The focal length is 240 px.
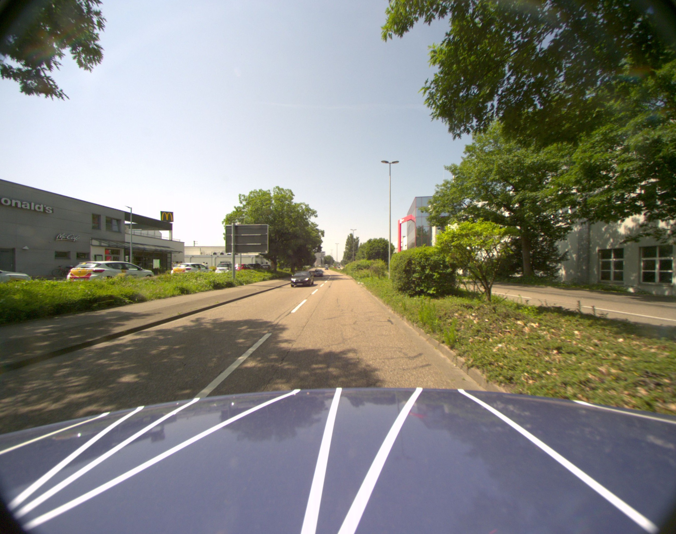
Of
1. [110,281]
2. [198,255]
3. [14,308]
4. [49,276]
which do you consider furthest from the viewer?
[198,255]

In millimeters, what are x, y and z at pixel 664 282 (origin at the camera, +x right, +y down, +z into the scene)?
(24552, 983, 17905)

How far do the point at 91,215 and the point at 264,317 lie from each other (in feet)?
96.8

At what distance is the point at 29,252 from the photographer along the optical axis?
2004cm

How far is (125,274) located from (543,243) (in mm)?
33674

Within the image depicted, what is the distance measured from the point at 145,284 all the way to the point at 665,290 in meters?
35.6

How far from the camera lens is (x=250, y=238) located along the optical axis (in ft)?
63.5

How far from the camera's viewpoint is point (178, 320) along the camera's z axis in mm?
7735

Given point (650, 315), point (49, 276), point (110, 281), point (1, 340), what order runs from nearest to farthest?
1. point (1, 340)
2. point (650, 315)
3. point (110, 281)
4. point (49, 276)

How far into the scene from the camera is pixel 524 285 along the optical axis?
2053 centimetres

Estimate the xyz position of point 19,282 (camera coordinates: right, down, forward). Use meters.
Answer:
(-12.30, 0.49, 9.13)

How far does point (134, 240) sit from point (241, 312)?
1214 inches

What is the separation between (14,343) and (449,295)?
39.4 feet

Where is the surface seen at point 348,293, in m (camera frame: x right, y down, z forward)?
(0.58, 1.51, 14.89)

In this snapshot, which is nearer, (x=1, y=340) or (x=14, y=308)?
(x=1, y=340)

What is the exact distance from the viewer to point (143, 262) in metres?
30.4

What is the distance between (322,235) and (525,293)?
35.7m

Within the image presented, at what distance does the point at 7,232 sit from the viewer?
1870 cm

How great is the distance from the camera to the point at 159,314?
841cm

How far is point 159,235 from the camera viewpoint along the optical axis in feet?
116

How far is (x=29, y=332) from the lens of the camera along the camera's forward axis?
19.2 ft

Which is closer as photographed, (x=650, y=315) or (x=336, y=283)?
(x=650, y=315)

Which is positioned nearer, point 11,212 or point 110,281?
point 110,281
